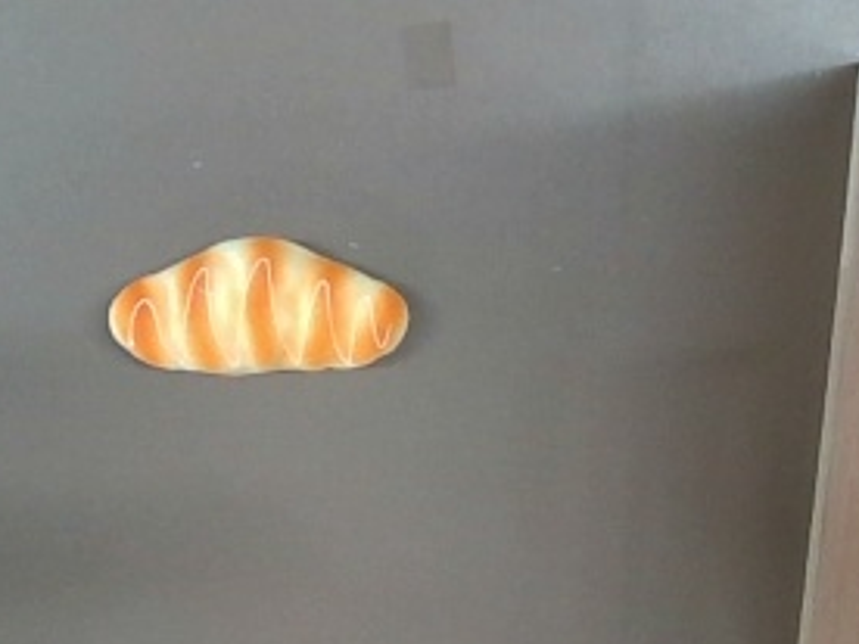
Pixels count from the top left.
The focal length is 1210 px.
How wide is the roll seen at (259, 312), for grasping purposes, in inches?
2.4in

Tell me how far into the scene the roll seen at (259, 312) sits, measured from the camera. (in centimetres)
54.3cm

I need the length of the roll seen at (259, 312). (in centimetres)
13.5cm

